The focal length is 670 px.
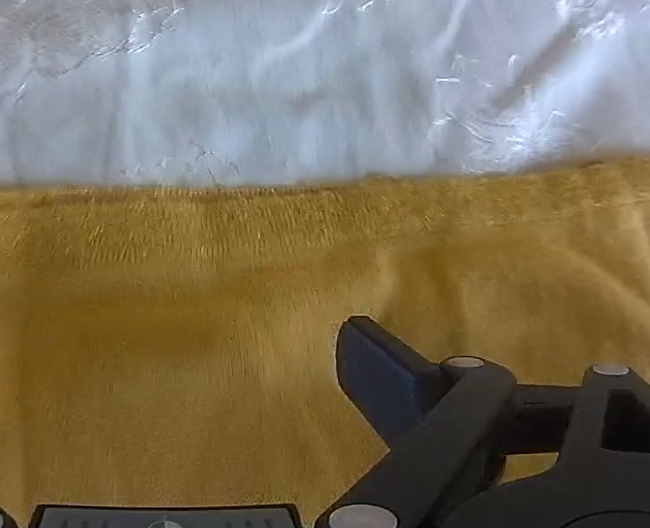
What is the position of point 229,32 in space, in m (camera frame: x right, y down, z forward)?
(-0.031, -0.078, 0.213)

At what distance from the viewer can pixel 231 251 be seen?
0.612 ft

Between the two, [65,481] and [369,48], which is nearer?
[65,481]

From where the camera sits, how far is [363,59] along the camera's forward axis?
0.743 feet

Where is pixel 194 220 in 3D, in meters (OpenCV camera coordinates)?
(-0.037, -0.012, 0.186)

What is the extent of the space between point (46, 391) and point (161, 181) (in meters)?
0.069

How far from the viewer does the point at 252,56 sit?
0.212 m

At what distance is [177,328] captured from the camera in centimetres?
17.4

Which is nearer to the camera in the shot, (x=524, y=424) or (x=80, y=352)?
(x=524, y=424)

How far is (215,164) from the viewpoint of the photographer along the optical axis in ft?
0.639

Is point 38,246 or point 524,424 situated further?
point 38,246

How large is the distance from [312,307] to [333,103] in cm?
7.1

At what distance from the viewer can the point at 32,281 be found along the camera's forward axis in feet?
0.540

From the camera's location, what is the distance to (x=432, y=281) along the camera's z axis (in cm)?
20.4

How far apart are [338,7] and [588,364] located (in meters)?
0.154

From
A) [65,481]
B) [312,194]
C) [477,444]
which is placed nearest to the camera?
[477,444]

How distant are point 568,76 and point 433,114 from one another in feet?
0.252

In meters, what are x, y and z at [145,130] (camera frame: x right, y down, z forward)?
(-0.054, -0.040, 0.191)

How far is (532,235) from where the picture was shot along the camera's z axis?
0.730ft

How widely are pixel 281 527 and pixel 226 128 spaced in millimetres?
155

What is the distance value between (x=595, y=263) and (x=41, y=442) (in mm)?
188

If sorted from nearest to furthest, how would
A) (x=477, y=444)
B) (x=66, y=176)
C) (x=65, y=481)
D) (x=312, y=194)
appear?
(x=477, y=444) < (x=65, y=481) < (x=66, y=176) < (x=312, y=194)

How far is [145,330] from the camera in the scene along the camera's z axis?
0.171m
